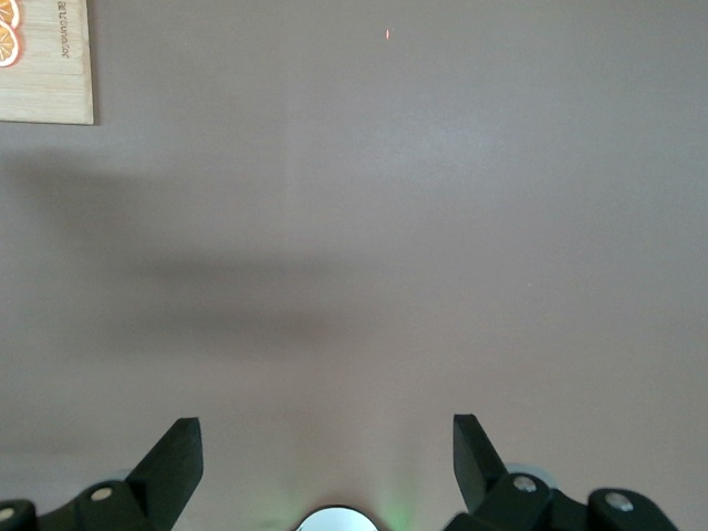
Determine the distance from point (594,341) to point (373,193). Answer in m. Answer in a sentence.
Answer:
The actual distance between point (594,341) and point (373,193) is close to 0.409 m.
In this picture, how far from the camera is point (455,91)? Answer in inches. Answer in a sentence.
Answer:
Point (455,91) sits 23.4 in from the camera.
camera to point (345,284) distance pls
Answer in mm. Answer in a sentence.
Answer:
The range from the camera to point (345,284) is 647 mm.
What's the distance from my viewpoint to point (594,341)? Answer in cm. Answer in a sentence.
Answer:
Point (594,341) has a depth from the camera of 65.4 cm.
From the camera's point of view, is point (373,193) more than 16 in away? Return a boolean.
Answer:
True
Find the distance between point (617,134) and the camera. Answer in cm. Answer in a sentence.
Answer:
Along the camera's viewing axis, point (617,134) is 60.0 cm out.
